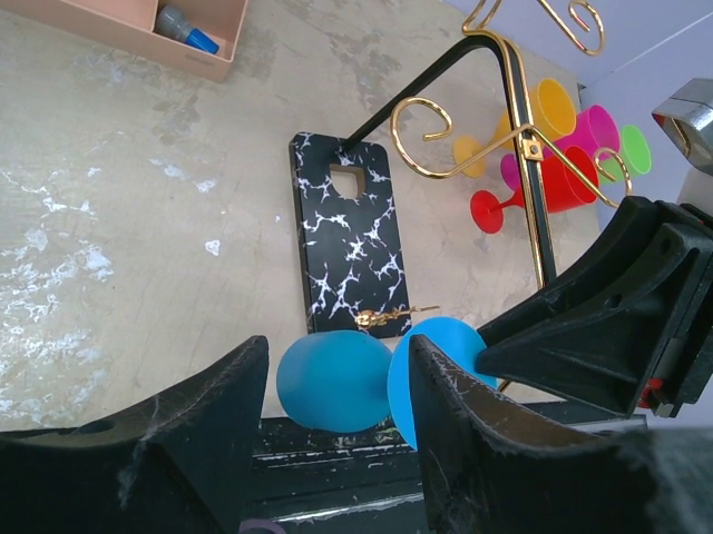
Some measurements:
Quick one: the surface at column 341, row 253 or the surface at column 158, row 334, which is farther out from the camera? The surface at column 341, row 253
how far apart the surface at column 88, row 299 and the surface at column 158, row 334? 6.9 cm
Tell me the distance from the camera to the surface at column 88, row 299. 39.8 cm
